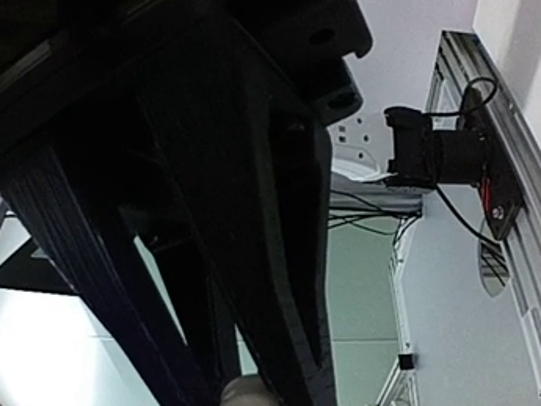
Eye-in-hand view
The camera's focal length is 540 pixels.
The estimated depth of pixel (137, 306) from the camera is 0.1 m.
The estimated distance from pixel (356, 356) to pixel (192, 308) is 2.1 m.
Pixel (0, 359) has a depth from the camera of 2.4 m.
